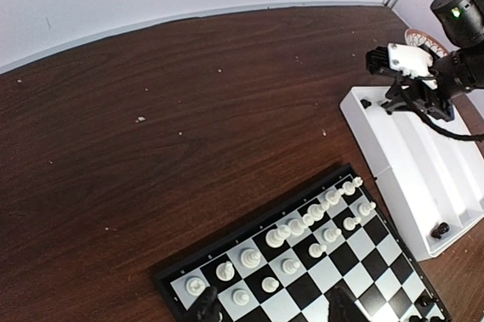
**Question:** Fingertips to the white tray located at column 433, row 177, what's the distance in cm? No need to be exact. Don't use digits.
**Answer:** Forty-one centimetres.

**Question:** In a straight line, how far is the board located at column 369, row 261 from the fingertips in cm? No need to be exact. Don't use digits.
**Answer:** Twenty-six centimetres.

